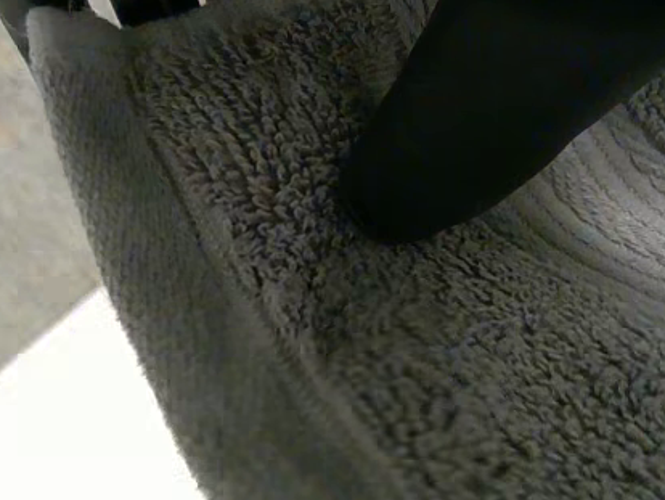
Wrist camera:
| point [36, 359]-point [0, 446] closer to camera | point [0, 446] |
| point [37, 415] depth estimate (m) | 0.413 |
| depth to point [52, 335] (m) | 0.517 |
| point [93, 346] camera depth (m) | 0.453 |
